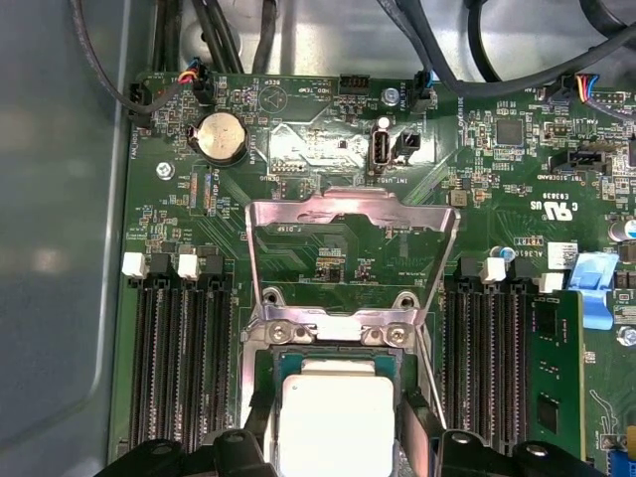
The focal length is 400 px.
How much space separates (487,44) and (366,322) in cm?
14.4

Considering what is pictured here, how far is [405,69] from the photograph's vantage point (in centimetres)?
18.5

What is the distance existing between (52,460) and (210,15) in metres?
0.189

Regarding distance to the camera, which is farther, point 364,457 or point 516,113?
point 516,113

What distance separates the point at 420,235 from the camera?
0.539ft

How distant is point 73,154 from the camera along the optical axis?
0.131 meters

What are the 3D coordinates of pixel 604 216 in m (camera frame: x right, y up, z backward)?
(0.123, 0.011, -0.166)

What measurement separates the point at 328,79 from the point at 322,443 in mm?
148

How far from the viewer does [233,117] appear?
16.2 cm

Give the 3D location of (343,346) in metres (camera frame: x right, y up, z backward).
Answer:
(0.011, -0.041, -0.156)

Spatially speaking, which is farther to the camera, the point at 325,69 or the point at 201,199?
the point at 325,69

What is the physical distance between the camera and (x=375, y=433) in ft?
0.485

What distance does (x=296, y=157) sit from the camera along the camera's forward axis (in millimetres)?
167

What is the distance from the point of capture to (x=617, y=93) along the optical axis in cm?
17.1

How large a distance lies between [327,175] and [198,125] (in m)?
0.057

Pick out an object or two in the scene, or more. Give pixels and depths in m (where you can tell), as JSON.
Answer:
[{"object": "green circuit board", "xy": [328, 249], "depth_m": 0.164}, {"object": "round coin battery", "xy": [221, 135], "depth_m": 0.162}, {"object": "metal cover", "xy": [348, 211]}]

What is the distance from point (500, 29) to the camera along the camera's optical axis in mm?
187
